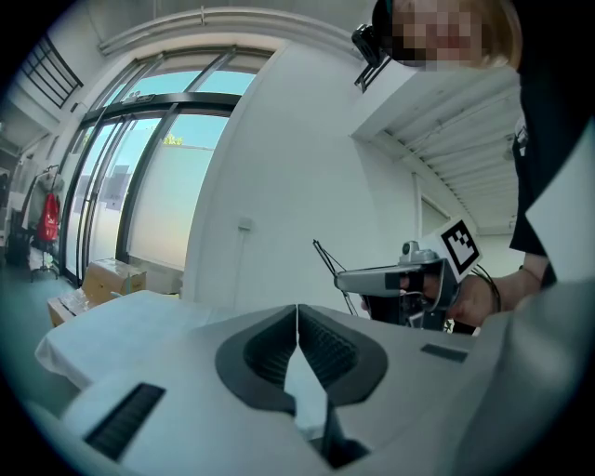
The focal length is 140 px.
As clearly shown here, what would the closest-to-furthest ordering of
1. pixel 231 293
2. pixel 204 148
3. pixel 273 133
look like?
pixel 231 293 → pixel 273 133 → pixel 204 148

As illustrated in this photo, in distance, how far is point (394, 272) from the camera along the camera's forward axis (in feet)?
0.459

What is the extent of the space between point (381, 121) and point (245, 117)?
1.305 metres

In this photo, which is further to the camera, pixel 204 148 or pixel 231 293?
pixel 204 148

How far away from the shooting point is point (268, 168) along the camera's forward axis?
105.0cm

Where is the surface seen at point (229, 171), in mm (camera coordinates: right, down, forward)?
(-525, -508, 963)

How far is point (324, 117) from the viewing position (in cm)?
125.8

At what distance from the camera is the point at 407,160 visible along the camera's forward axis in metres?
1.586

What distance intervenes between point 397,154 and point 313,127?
121.9cm

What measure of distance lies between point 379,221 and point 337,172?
0.678 meters

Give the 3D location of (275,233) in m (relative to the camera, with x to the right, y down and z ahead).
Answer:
(-0.163, -0.027, 1.039)

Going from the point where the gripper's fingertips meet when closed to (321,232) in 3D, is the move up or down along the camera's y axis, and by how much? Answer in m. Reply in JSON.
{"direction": "up", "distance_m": 0.091}

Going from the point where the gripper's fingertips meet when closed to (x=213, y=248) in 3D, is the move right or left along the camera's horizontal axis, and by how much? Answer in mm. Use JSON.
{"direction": "left", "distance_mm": 601}

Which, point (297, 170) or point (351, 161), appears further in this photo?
point (351, 161)

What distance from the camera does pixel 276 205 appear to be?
1.053 meters

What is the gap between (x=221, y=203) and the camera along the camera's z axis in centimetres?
93.9

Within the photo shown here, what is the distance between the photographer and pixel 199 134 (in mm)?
1231

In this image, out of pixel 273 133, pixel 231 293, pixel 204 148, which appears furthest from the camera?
pixel 204 148

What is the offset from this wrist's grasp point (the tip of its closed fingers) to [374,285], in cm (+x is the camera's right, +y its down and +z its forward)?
(8.2, 0.4, 3.9)

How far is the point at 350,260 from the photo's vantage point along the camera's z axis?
47.78 inches

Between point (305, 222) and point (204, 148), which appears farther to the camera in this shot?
point (204, 148)

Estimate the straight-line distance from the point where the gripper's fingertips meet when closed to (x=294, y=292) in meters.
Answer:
1.011

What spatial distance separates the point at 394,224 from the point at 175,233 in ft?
7.736

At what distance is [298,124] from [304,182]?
655 millimetres

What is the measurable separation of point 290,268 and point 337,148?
4.093ft

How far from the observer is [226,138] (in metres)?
0.950

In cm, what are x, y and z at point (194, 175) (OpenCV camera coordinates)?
(-107.2, -65.2, 120.8)
